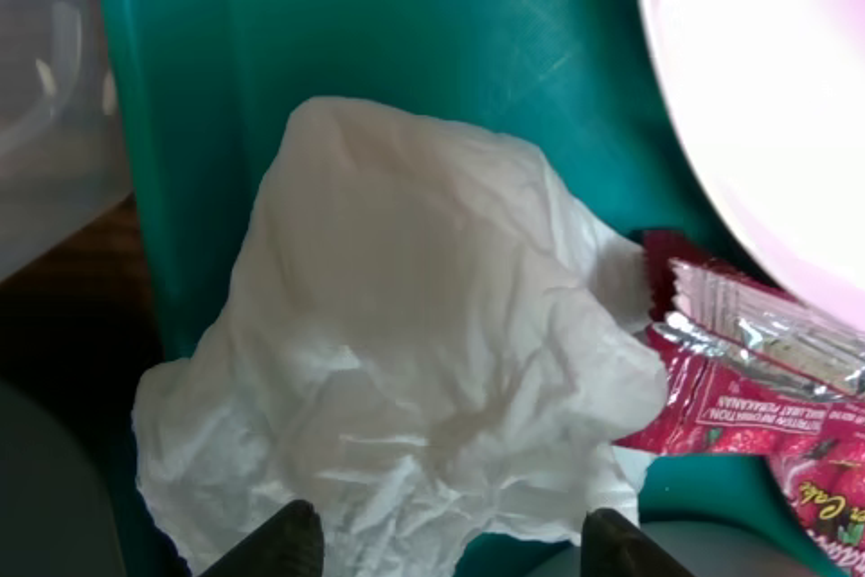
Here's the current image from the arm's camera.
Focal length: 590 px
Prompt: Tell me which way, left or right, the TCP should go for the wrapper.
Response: right

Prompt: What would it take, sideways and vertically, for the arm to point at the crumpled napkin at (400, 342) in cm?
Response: 0.7 to the left, 3.2 up

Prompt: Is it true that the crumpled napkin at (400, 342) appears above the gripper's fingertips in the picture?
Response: yes

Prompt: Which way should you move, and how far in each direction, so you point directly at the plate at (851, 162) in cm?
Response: 7.1 to the right, 5.3 up

